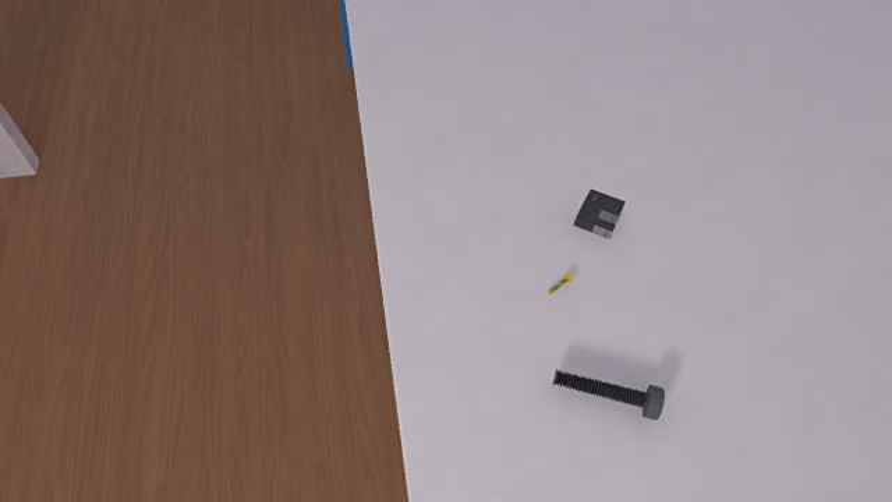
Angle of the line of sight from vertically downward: 34°
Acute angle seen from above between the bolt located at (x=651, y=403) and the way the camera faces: 76°
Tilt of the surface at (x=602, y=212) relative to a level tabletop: 14°
